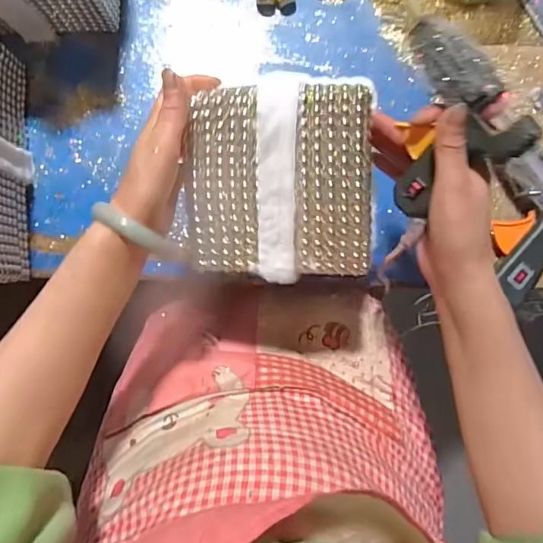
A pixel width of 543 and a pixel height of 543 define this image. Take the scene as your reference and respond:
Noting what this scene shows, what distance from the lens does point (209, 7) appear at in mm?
550

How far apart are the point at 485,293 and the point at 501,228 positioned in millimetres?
256

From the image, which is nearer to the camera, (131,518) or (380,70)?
(131,518)

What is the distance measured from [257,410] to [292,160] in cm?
22.6

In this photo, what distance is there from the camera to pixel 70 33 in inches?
21.47

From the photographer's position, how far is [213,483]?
37.5cm

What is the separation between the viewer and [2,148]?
0.474 m

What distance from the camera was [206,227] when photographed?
398 mm

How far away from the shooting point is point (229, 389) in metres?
0.463

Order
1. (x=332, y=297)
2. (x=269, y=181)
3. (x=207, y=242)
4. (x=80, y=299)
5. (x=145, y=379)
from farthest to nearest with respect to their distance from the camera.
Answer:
(x=332, y=297), (x=145, y=379), (x=207, y=242), (x=269, y=181), (x=80, y=299)

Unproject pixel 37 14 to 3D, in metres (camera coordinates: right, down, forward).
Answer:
(-0.264, -0.291, 0.495)

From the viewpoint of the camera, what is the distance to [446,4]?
0.556 metres

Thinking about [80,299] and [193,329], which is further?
[193,329]

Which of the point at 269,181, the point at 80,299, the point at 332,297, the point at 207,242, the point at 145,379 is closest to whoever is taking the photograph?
the point at 80,299

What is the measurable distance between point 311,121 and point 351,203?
73 mm

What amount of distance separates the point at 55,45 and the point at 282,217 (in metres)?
0.400

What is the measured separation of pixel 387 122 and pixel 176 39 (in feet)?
1.102

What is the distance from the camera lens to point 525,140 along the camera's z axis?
0.289 meters

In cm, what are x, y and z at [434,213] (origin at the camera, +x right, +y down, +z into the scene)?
(11.6, -4.3, 32.7)

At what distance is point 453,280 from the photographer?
336 millimetres

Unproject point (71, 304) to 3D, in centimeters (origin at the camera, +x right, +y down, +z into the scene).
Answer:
(-13.6, 2.1, 32.5)

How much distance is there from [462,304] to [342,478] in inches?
6.46

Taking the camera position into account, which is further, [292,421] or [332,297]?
[332,297]
